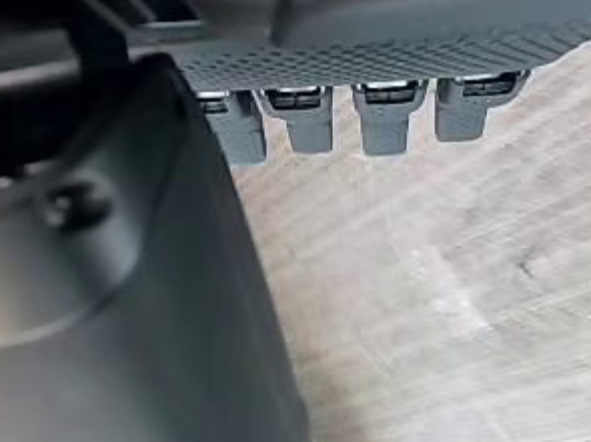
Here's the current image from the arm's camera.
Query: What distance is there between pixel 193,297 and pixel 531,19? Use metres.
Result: approx 0.046 metres
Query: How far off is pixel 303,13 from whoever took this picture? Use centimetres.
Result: Close to 6.4 centimetres.
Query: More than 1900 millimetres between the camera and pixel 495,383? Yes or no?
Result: No.
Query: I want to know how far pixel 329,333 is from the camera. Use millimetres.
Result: It's about 917 millimetres away.
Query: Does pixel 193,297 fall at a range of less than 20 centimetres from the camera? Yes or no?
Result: Yes.
